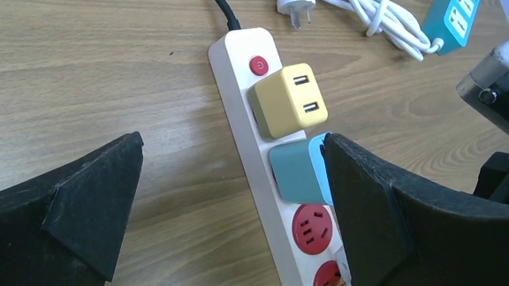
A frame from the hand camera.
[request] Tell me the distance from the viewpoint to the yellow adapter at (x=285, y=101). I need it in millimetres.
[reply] ~212 millimetres
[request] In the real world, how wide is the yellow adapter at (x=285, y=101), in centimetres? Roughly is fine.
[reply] ~5 centimetres
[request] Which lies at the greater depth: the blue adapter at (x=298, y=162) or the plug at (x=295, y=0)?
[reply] the plug
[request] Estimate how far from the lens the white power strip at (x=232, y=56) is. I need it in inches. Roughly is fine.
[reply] ~10 inches
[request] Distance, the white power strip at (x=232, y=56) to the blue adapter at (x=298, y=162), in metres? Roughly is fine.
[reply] ~0.09 metres
